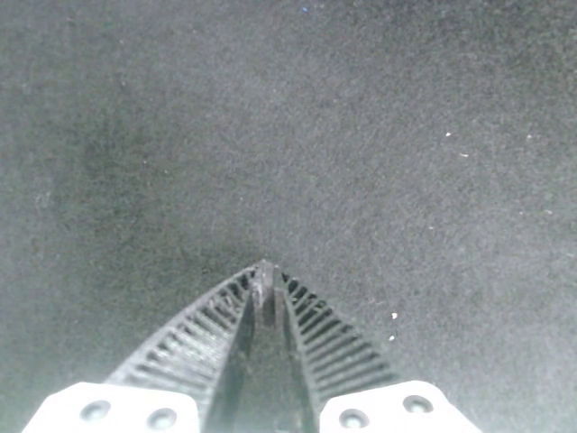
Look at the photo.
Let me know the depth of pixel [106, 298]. Measured from the camera, pixel [106, 298] is 15.4 cm away.
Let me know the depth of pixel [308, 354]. Measured from the camera, pixel [308, 354] is 9.2 cm away.
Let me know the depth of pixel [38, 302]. Measured from the camera, pixel [38, 302] is 15.9 cm away.
